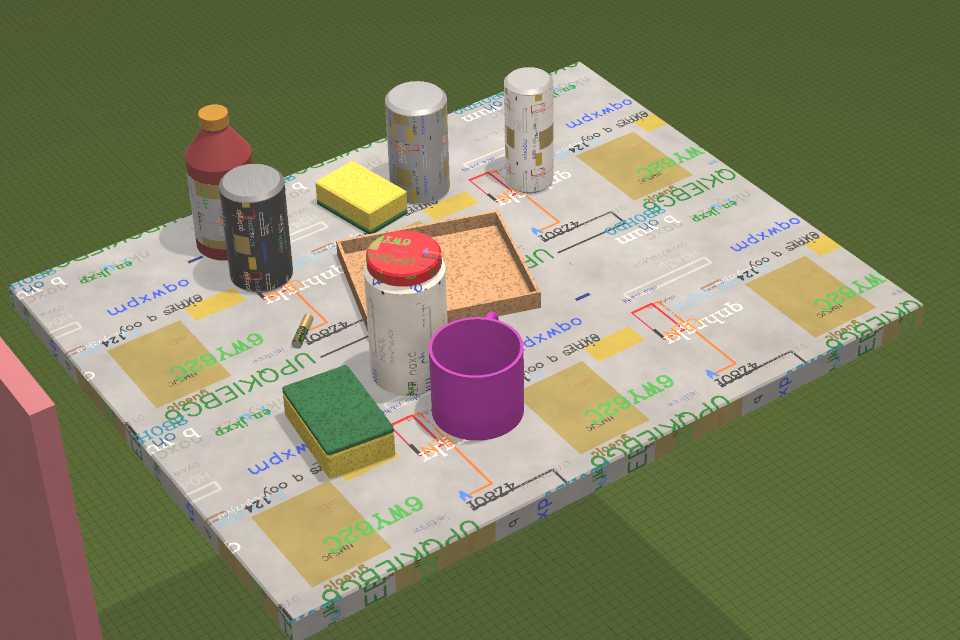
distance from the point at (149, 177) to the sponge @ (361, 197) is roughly 1.53 metres
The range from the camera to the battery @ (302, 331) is 2.03 metres.
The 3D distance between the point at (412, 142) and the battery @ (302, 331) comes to 0.26 metres.
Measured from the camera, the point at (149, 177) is 3.62 metres away.
